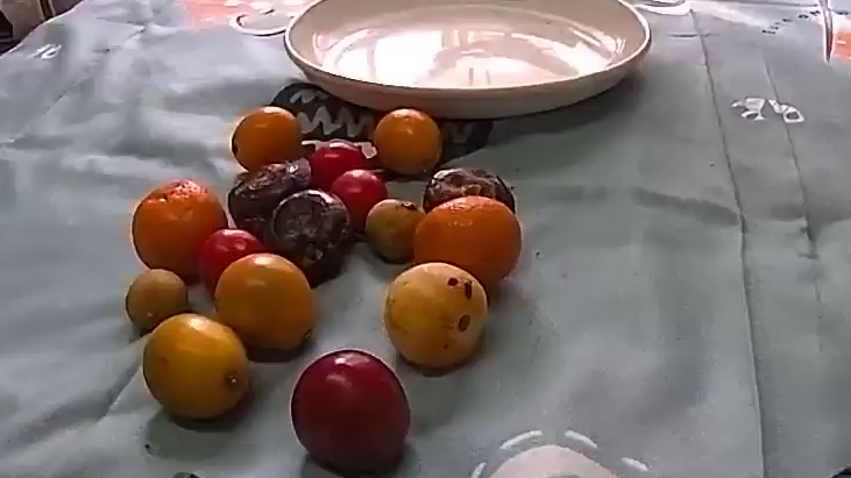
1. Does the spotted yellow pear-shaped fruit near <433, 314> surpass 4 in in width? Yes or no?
No.
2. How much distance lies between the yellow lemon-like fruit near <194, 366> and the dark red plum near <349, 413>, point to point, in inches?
It's about 2.4 in.
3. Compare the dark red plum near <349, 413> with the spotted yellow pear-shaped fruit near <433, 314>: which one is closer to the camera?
The dark red plum is the nearer one.
